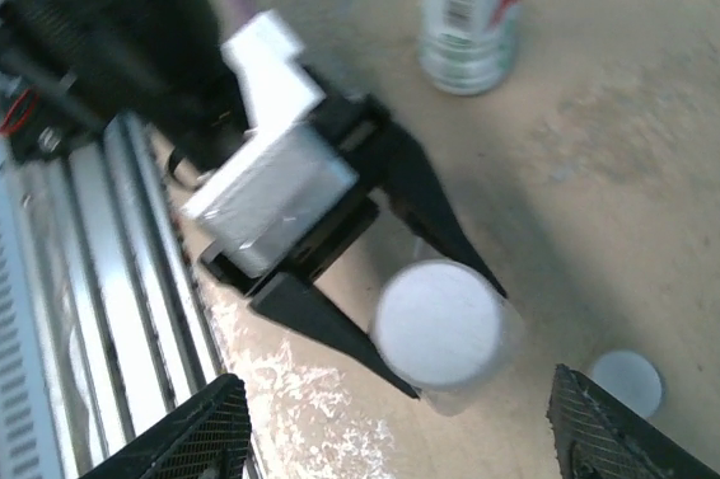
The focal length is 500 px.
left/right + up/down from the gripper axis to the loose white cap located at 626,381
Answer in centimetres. You'd move 13.2 centimetres to the right and 13.7 centimetres down.
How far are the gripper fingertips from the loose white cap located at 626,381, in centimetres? I'd put it at 23.8 centimetres.
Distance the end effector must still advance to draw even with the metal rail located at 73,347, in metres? It's 0.186 metres.
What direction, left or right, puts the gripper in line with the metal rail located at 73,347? My answer: left.
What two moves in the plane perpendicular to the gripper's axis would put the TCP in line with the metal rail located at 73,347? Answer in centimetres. In the gripper's frame, pointing the fingers straight at the metal rail located at 73,347 calls for a shift of 21.9 centimetres to the left and 15.3 centimetres down.
